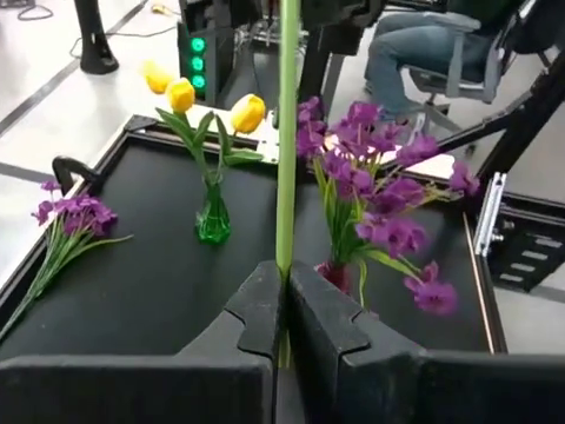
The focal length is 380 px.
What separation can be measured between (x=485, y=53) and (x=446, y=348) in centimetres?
179.7

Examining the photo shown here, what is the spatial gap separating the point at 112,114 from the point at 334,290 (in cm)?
245.0

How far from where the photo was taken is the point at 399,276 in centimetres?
67.2

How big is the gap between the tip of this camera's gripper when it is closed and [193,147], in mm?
433

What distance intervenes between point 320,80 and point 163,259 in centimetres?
40.4

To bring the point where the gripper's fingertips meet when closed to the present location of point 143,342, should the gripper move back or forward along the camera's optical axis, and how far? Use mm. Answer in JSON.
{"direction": "forward", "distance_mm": 420}

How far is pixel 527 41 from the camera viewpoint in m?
1.925

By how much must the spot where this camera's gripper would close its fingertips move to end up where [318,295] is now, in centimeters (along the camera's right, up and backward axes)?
(0.7, 0.2, 2.8)

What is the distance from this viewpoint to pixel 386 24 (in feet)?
7.187

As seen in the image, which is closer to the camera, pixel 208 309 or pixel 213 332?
pixel 213 332

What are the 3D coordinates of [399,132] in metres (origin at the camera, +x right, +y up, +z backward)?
(0.114, 0.078, -0.387)

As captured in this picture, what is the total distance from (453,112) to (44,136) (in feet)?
8.435

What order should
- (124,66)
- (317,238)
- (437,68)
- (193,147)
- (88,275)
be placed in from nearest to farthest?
(193,147)
(88,275)
(317,238)
(437,68)
(124,66)

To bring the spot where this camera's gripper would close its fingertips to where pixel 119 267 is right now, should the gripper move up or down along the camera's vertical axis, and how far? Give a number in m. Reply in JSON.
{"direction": "down", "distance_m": 0.072}

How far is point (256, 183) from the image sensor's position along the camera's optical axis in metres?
0.780

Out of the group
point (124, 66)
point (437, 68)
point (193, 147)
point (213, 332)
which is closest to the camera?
point (213, 332)

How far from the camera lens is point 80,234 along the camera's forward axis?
597 mm

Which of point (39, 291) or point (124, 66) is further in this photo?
point (124, 66)

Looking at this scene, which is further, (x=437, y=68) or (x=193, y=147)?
(x=437, y=68)

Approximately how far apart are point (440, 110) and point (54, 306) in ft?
8.027

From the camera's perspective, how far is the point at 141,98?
2.374 m

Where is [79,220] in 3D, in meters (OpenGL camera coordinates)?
(-0.336, -0.015, -0.602)

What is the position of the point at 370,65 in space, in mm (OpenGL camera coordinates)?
(493, 833, -2220)

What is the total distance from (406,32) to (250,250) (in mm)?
1872

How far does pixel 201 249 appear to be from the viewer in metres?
0.652

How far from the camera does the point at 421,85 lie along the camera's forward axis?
7.049 feet

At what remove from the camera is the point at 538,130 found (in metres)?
0.650
